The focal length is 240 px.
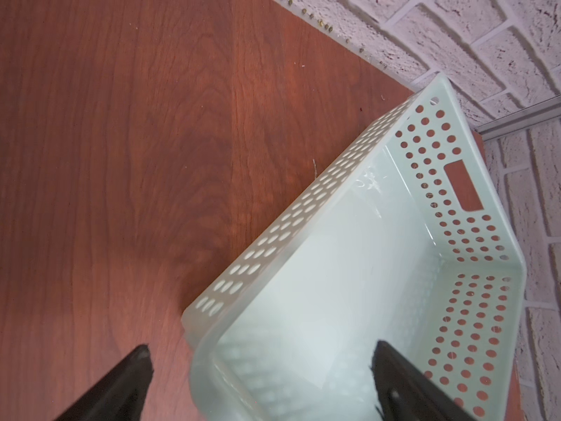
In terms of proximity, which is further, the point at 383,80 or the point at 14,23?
the point at 383,80

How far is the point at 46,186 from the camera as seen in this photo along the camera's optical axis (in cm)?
13.0

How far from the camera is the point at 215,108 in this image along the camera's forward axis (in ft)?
0.65

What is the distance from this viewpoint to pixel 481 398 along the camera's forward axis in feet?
0.78

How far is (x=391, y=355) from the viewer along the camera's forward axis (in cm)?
8.4

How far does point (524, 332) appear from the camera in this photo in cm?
50.3

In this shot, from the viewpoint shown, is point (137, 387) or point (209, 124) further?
point (209, 124)

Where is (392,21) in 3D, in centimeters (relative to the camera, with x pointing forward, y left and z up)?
(32.4, -14.6, 23.3)

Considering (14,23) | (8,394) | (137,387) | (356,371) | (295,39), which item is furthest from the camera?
(295,39)

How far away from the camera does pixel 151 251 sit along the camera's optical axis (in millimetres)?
155

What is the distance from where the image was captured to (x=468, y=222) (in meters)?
0.33

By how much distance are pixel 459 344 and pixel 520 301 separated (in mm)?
83

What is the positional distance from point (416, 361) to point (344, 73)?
340 mm

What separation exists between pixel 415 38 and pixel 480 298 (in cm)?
33.7

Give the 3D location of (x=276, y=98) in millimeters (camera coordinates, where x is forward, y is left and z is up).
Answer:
(237, 5, 105)

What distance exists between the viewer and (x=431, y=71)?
40.4 cm

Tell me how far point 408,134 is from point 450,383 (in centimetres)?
26.5
